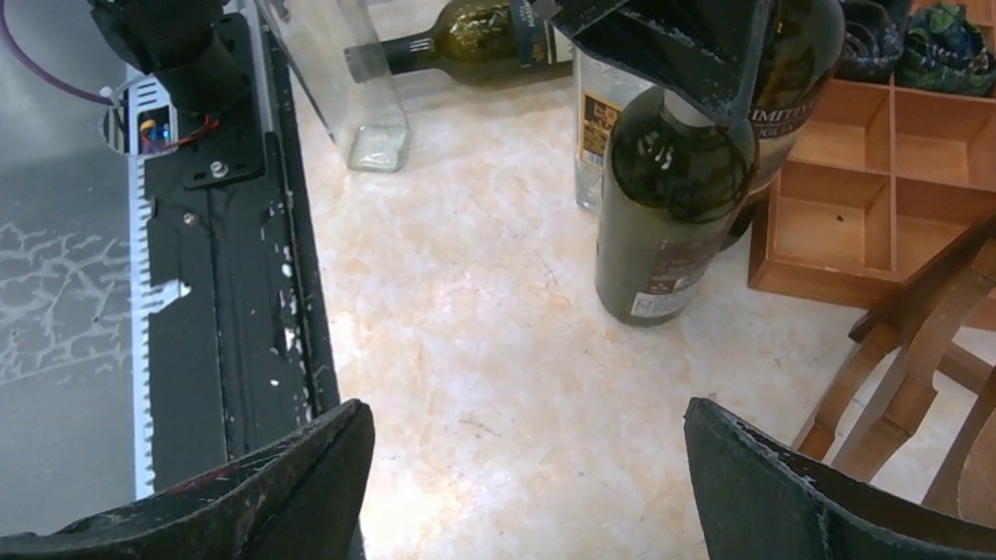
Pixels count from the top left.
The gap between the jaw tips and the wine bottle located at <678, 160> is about 16.5 cm.
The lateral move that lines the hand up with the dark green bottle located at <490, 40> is 4.1 cm left.
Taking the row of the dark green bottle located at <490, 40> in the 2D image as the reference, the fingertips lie below it.
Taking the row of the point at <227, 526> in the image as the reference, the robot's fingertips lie above it.
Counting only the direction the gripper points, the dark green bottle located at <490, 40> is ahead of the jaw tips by 42.4 cm.
